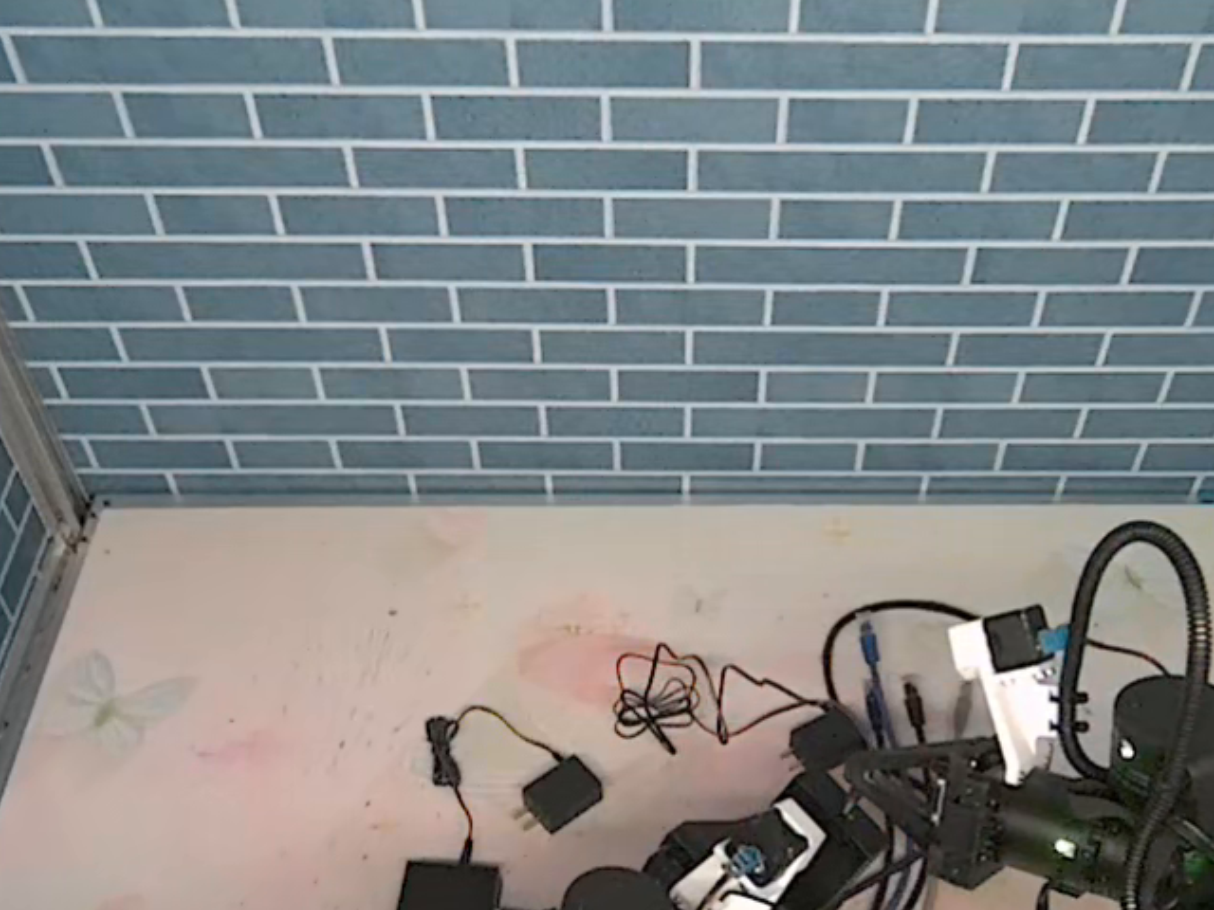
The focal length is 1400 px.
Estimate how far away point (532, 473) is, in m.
1.264
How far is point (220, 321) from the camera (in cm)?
113.1
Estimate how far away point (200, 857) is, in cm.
102.2
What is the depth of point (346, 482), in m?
1.275
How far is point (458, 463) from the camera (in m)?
1.258
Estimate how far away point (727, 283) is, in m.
1.098
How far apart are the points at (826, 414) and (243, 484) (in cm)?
53.1
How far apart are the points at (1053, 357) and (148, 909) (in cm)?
82.5
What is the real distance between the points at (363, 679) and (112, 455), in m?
0.345
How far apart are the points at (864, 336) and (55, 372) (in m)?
0.677
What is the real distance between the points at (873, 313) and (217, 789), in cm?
63.5
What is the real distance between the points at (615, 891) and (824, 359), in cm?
59.1
